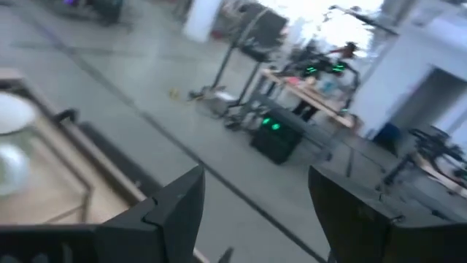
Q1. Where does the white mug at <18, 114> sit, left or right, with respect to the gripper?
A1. left

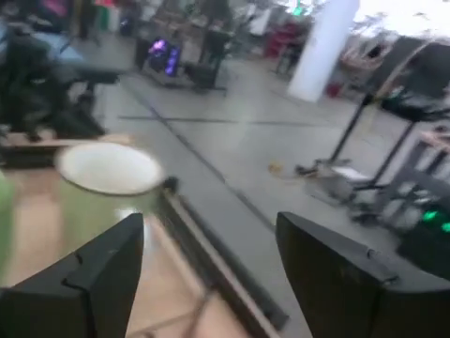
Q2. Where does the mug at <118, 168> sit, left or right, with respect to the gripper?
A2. left

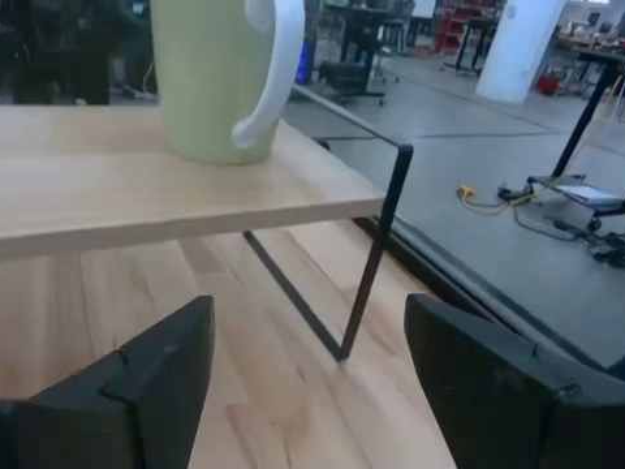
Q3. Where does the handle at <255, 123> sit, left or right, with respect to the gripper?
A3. left

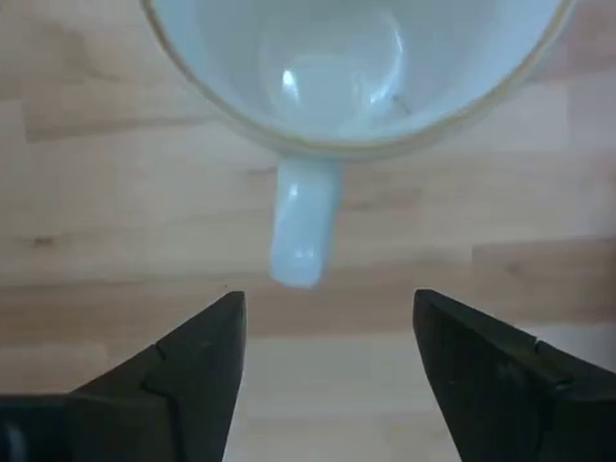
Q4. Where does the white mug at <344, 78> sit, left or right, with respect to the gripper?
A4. right

